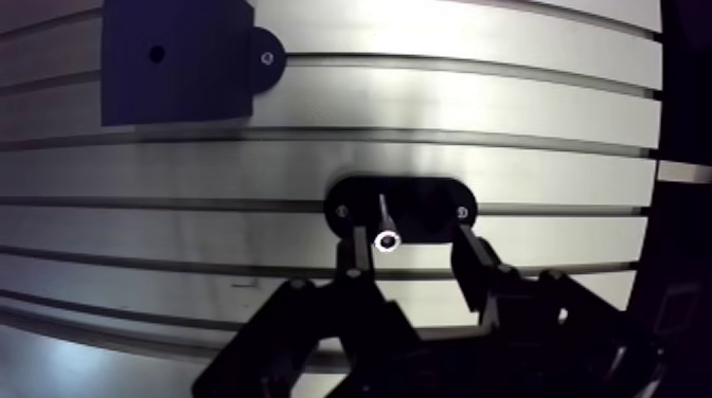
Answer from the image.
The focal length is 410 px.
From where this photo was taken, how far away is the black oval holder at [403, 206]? 258 mm
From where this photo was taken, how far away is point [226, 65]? 202 mm
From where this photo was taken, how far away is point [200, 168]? 275 mm
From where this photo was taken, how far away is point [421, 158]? 270 mm
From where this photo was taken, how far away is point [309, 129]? 272 mm
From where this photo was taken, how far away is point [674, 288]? 297 mm
